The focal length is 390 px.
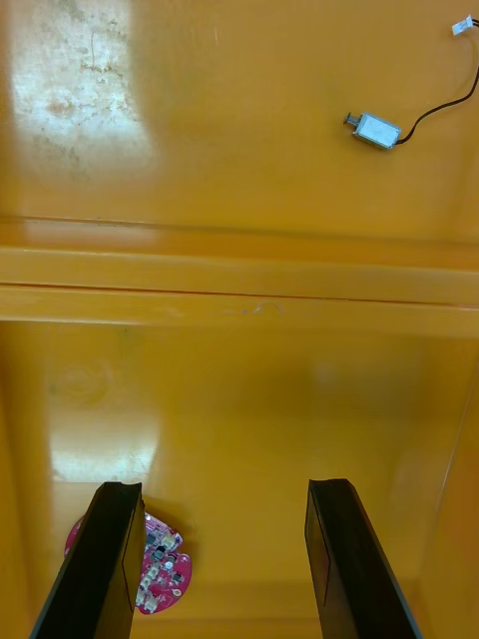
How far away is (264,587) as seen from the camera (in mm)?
301

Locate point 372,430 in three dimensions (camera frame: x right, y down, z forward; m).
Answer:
(0.096, 0.081, 0.262)

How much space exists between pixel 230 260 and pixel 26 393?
0.167 meters

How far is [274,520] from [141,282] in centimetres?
21.5

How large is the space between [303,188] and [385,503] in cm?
23.0

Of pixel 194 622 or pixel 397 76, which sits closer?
pixel 397 76

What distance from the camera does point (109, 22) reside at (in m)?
0.186

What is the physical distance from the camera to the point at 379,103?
7.96 inches

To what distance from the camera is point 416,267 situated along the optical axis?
0.166 m

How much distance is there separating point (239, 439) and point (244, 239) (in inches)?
5.27

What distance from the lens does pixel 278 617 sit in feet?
1.026

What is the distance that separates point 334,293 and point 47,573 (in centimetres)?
29.6

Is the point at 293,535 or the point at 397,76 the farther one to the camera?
the point at 293,535

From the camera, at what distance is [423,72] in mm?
199

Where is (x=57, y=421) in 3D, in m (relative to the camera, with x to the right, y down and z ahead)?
(-0.110, 0.071, 0.248)

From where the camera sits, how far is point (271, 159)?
208mm

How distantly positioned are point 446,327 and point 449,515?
184mm

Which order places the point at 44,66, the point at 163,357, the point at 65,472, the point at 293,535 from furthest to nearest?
the point at 293,535 → the point at 65,472 → the point at 163,357 → the point at 44,66

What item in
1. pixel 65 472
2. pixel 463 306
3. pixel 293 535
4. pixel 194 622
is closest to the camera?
pixel 463 306

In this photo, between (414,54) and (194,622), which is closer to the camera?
(414,54)

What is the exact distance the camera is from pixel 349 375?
0.816 ft

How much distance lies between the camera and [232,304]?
0.165 meters

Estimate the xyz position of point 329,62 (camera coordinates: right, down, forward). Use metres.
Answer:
(0.050, -0.125, 0.195)
